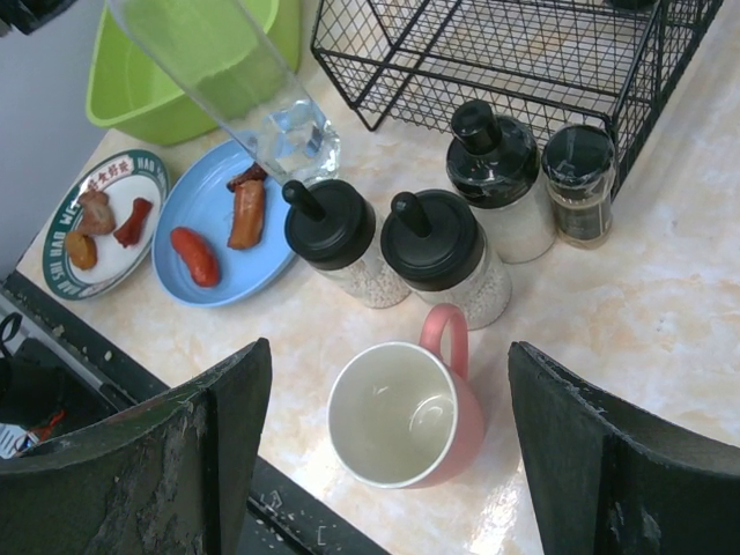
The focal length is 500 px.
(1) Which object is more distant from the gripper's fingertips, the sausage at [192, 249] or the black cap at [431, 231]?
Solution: sausage
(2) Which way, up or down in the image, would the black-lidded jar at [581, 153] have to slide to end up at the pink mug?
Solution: down
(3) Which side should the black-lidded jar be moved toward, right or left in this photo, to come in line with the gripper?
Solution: left
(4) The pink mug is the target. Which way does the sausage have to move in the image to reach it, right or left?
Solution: right
